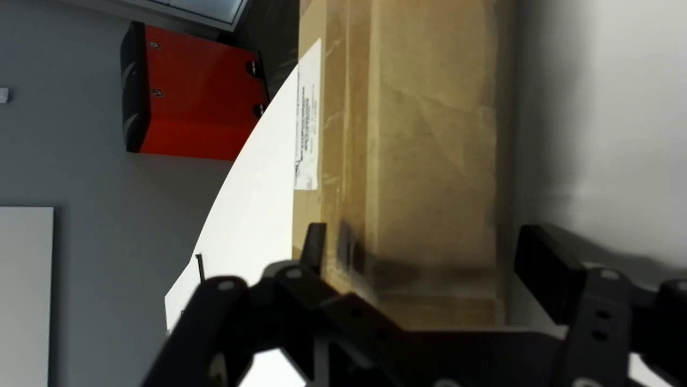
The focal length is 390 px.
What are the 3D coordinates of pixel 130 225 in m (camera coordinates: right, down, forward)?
(-0.983, 0.139, 1.796)

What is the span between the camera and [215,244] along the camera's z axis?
0.50m

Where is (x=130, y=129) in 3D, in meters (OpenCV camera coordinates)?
(-0.990, -0.302, 1.810)

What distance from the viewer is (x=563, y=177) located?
0.526 feet

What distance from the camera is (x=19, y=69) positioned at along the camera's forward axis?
1.83 meters

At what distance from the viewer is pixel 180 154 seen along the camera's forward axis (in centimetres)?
204.4

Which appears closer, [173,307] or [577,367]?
[577,367]

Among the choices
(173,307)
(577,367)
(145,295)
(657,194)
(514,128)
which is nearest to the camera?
(577,367)

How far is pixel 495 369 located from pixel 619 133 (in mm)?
109

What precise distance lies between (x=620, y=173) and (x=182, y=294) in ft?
1.93

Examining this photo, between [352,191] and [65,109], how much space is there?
7.225 feet

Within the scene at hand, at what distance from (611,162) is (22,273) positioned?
1.92 m

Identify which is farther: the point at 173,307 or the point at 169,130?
the point at 169,130

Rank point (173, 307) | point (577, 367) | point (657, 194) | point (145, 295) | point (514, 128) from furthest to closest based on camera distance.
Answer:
1. point (145, 295)
2. point (173, 307)
3. point (514, 128)
4. point (657, 194)
5. point (577, 367)

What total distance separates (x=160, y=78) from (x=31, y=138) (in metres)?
0.60

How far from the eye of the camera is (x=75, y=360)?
147.7 centimetres

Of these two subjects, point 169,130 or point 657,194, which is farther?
point 169,130

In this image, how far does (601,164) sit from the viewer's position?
0.15m

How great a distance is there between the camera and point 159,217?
1885 millimetres

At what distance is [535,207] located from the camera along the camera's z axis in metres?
0.17

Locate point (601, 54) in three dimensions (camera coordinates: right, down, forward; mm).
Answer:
(97, -53, 150)

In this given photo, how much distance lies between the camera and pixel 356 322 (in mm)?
89

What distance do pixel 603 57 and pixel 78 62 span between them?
96.20 inches
